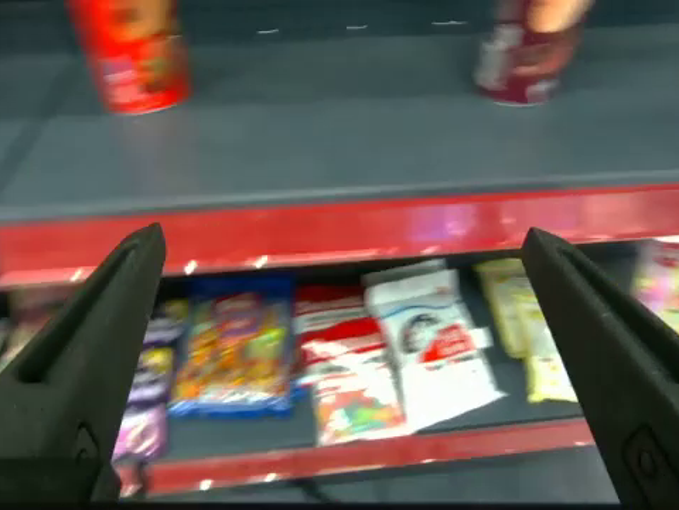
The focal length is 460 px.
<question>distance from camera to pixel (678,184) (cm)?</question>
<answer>34.4</answer>
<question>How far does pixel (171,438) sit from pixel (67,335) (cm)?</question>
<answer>59.4</answer>
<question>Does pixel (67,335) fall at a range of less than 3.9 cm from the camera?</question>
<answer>nope</answer>
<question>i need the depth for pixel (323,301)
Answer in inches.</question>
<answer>29.6</answer>
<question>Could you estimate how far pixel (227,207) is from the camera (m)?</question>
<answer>0.306</answer>
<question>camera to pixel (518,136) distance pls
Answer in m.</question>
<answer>0.382</answer>
